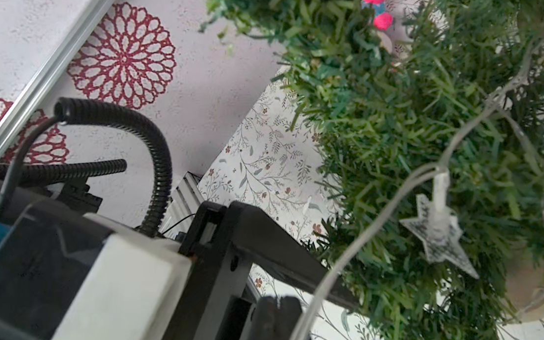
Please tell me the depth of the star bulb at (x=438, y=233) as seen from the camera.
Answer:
0.152 metres
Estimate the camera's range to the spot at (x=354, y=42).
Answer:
0.125 metres
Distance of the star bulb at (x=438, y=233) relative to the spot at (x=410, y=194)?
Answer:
0.019 metres
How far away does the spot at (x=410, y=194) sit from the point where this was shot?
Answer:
0.156 metres
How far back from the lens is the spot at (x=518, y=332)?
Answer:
0.337 metres
